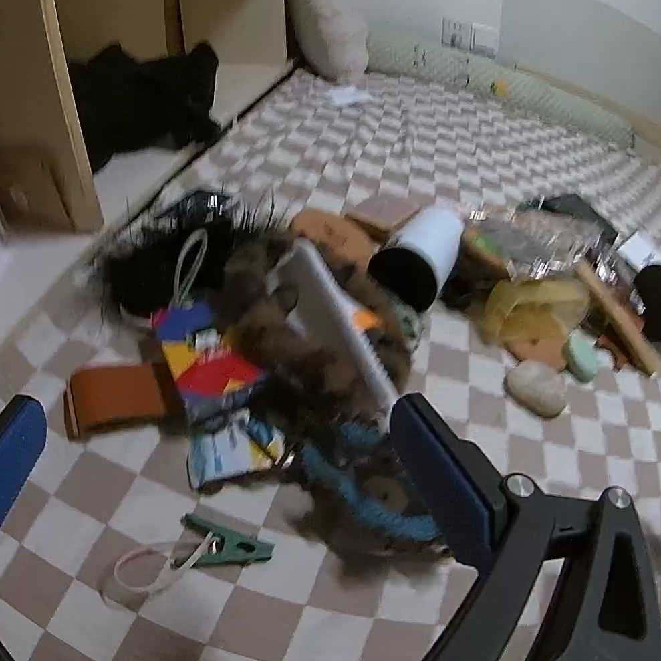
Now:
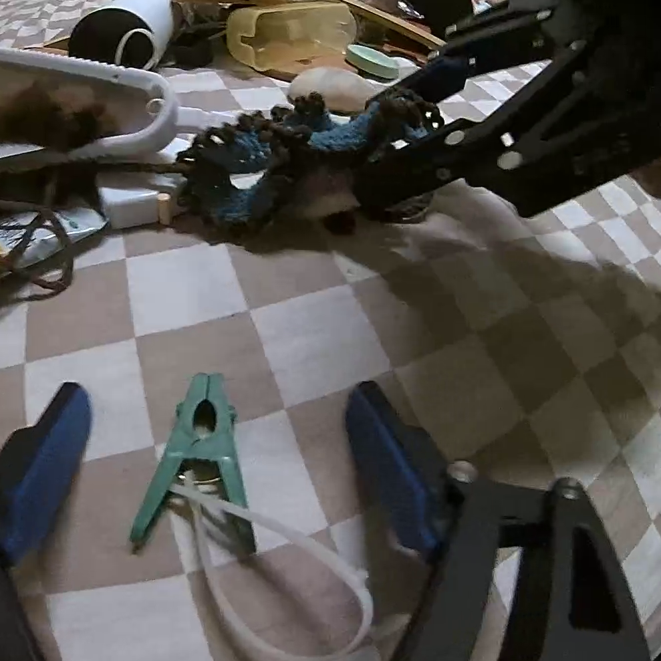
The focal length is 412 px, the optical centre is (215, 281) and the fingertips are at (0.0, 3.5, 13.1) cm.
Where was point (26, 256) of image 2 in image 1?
[286, 463]
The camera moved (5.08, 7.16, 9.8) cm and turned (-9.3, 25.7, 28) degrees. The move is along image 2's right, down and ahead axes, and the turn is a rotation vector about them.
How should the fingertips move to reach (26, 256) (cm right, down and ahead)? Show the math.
Same point in image 1: (286, 463)
Lens distortion: too large to triangulate
Estimated depth: about 14.6 cm
Right of the camera: about -7.3 cm
Down from the camera: about -0.9 cm
Offset = (right, down, depth) - fingertips = (-7.3, -0.9, 14.6) - (0.0, 3.5, 13.1) = (-7.3, -4.4, 1.5) cm
If I closed now, would that point be between the fingertips? no
